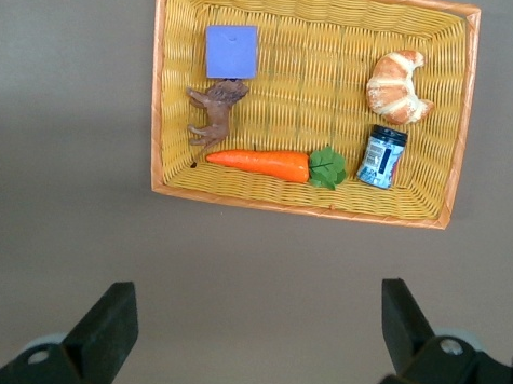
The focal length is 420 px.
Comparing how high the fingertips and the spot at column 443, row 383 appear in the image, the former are higher.
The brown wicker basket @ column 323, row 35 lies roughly 45 centimetres from the fingertips.
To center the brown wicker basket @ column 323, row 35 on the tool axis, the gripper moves 6 centimetres to the right and 15 centimetres up.
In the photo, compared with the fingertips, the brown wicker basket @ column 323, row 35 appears higher.
